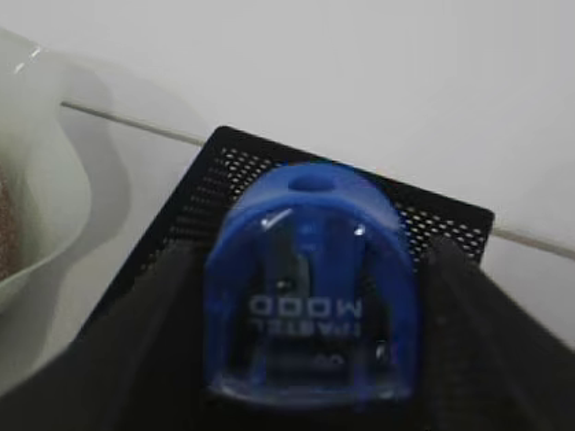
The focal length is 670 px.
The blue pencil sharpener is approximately 3 cm in width.
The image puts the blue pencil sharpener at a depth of 11 cm.
